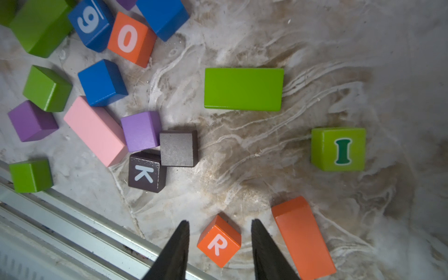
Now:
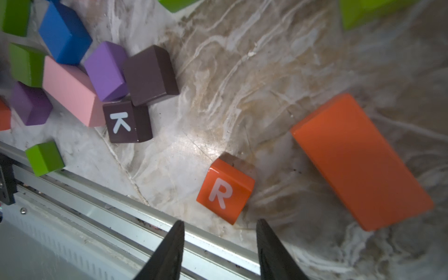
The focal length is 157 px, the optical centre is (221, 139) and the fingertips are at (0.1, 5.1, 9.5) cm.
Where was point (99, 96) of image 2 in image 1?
[129, 148]
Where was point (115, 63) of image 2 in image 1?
[152, 129]
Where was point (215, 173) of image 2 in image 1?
[217, 230]
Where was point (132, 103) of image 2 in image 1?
[160, 163]
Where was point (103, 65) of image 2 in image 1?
[141, 127]
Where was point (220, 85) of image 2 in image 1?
[231, 166]
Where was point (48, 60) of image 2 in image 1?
[80, 100]
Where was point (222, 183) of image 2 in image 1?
[221, 238]
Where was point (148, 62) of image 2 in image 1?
[184, 140]
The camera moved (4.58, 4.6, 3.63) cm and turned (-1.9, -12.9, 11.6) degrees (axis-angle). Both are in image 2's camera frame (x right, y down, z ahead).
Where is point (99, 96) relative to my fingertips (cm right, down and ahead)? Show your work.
Match in image 1: (129, 148)
Lens distortion: small
Corrected for the turn = (129, 148) rotated by (1.9, 12.9, -11.6) degrees = (174, 155)
Disparity in x = 174 - 99 = 75 px
Pixels from centre = 174 - 221 = -47 px
Depth = (focal length × move right - pixels from centre × move ahead) / disparity = (157 × 4.58 - (-47) × 3.63) / 75 = (719.06 - (-170.61)) / 75 = 889.67 / 75 = 11.9 cm
Right of the camera ≈ -9.2 cm
Down from the camera ≈ -3.0 cm
From the fingertips = (right, down, depth) - fingertips = (-9.2, -3.0, 11.9) - (0.1, 5.1, 9.5) = (-9.3, -8.1, 2.4) cm
Would closing now pinch that exact spot? no
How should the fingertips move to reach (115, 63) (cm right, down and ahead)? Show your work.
Match in image 1: (152, 129)
Lens distortion: small
Corrected for the turn = (152, 129) rotated by (1.9, 12.9, -11.6) degrees = (190, 134)
Disparity in x = 190 - 115 = 75 px
Pixels from centre = 190 - 221 = -31 px
Depth = (focal length × move right - pixels from centre × move ahead) / disparity = (157 × 4.58 - (-31) × 3.63) / 75 = (719.06 - (-112.53)) / 75 = 831.59 / 75 = 11.1 cm
Right of the camera ≈ -7.5 cm
Down from the camera ≈ -5.0 cm
From the fingertips = (right, down, depth) - fingertips = (-7.5, -5.0, 11.1) - (0.1, 5.1, 9.5) = (-7.6, -10.1, 1.6) cm
Would closing now pinch that exact spot? no
